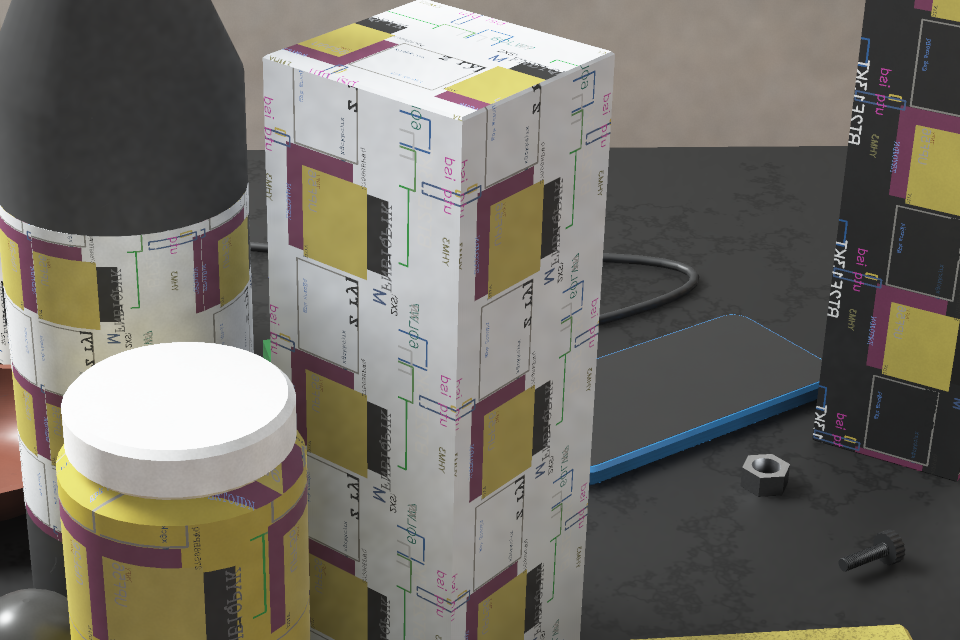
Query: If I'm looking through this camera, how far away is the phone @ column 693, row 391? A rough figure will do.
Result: 31 in.
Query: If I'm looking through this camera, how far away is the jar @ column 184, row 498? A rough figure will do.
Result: 20 in.
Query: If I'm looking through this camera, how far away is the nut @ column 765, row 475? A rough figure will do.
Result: 28 in.
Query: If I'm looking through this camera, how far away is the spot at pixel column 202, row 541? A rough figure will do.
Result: 20 in.
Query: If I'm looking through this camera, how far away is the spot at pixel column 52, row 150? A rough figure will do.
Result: 22 in.
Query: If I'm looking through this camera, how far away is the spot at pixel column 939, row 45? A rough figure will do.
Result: 26 in.
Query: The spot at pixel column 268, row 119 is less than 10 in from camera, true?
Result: no
